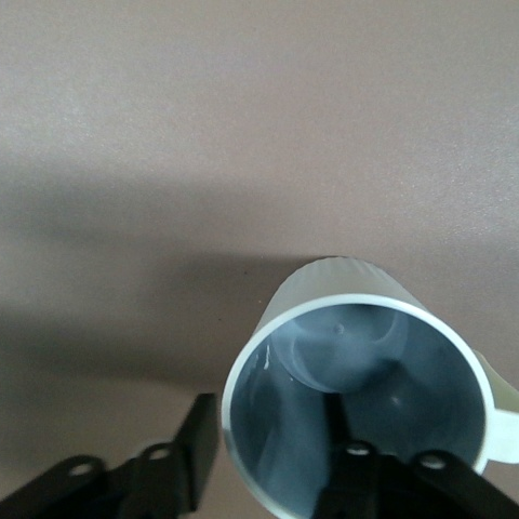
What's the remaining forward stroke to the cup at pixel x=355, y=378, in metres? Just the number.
0.049
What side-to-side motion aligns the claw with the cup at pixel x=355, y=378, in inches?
1.6 right
